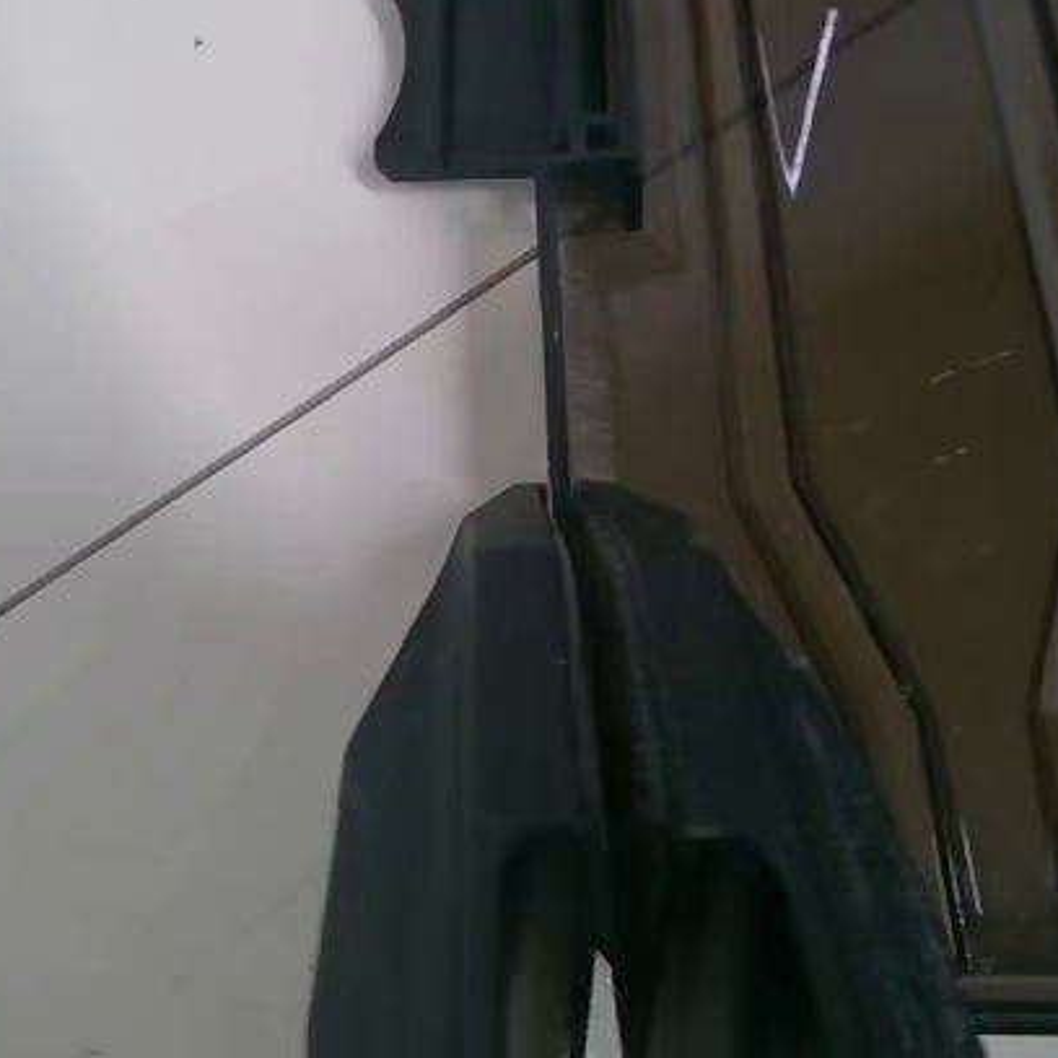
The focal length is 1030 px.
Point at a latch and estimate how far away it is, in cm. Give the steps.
Position in the image: (504, 66)
Edges: (403, 28), (631, 28)
Apparent size = 631 - 403 = 228 px
Real size ≈ 2.9 cm
Depth = focal length * real size / apparent size = 1030 * 2.9 / 228 = 13.1 cm
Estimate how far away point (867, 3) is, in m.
0.13
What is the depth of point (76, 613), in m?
0.12
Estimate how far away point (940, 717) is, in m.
0.10
